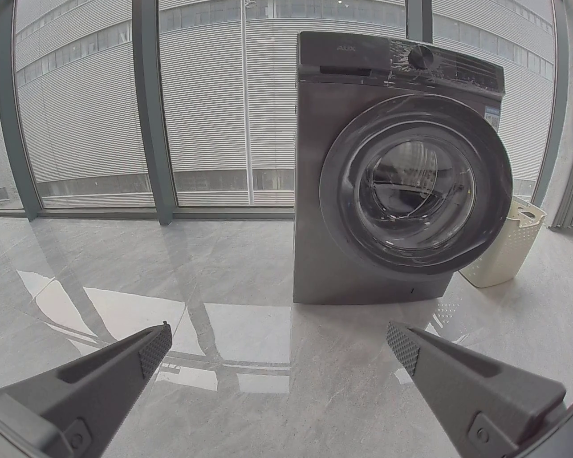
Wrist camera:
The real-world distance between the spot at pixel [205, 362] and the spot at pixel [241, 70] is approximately 1.323 m.
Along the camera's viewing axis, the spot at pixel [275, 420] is 0.483 m out.
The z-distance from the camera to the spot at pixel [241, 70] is 1.051 m.
